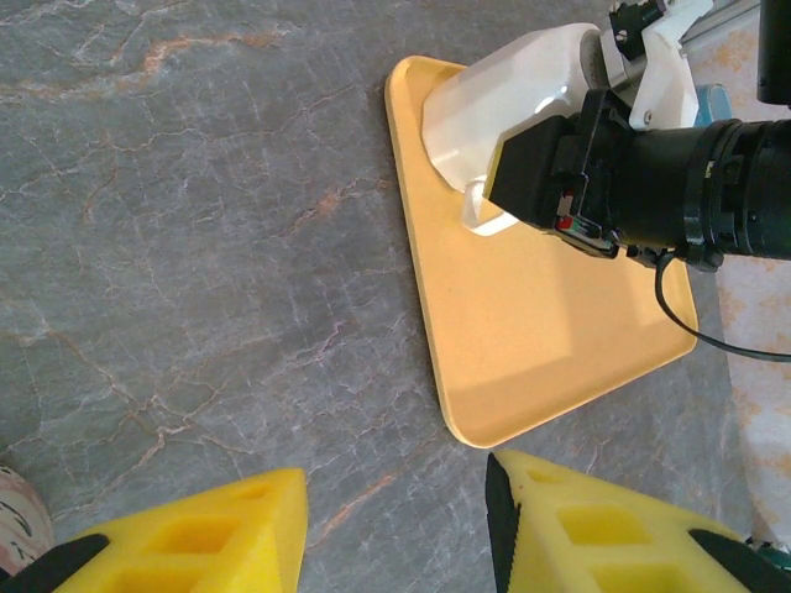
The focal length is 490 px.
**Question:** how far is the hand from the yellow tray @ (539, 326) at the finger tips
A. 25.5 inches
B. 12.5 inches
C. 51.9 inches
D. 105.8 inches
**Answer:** B

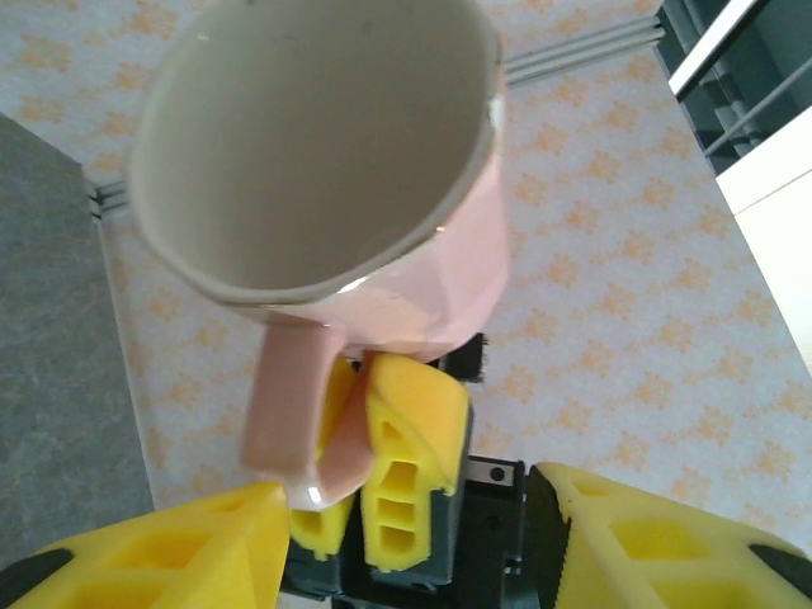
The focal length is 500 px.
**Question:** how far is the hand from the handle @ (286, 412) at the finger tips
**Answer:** 1.1 inches

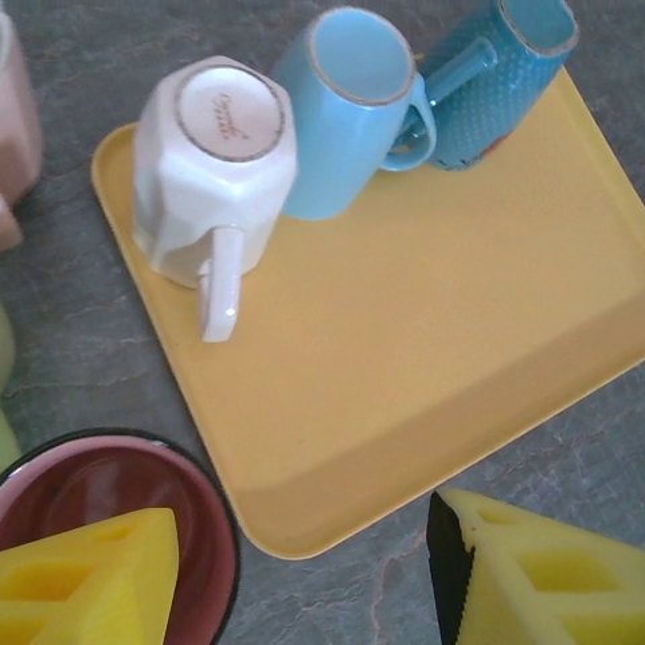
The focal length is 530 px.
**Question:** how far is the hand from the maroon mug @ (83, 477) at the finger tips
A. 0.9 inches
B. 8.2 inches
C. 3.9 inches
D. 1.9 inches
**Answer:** B

